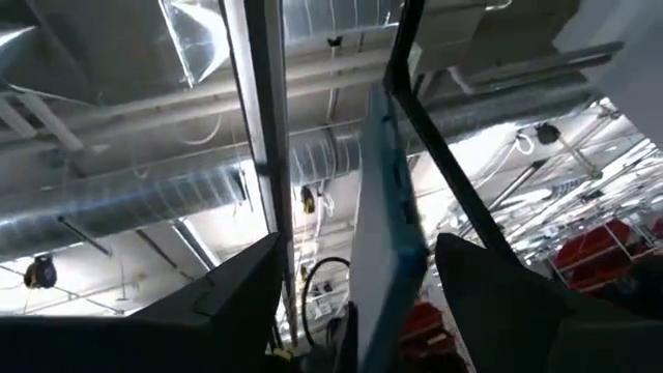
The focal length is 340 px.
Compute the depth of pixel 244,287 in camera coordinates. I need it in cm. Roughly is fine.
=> 7 cm from the camera.
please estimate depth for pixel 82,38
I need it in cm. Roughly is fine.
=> Somewhere near 131 cm.
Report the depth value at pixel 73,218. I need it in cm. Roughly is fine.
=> The camera is 229 cm from pixel 73,218.
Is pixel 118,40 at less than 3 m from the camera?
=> yes
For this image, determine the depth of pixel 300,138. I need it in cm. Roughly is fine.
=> Depth: 270 cm.
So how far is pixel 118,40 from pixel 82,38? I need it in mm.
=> About 123 mm.
